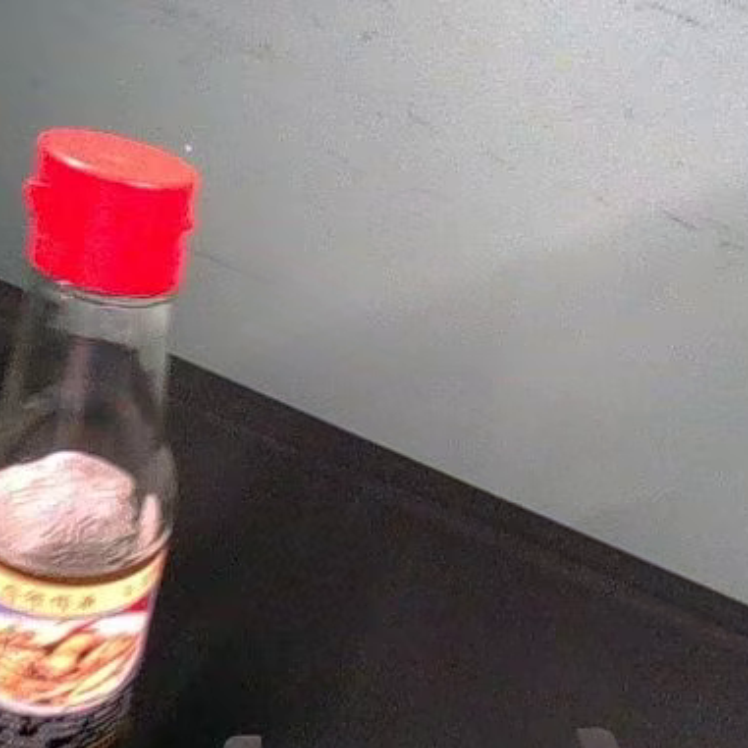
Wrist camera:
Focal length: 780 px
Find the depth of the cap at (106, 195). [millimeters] I'd say 133 mm.
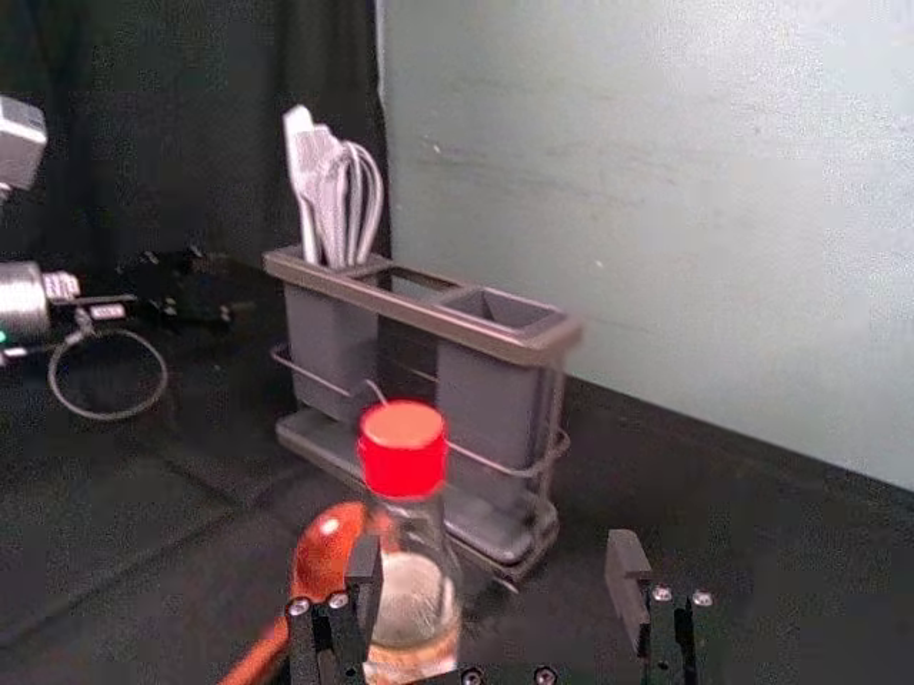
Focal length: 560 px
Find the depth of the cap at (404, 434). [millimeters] I'd say 190 mm.
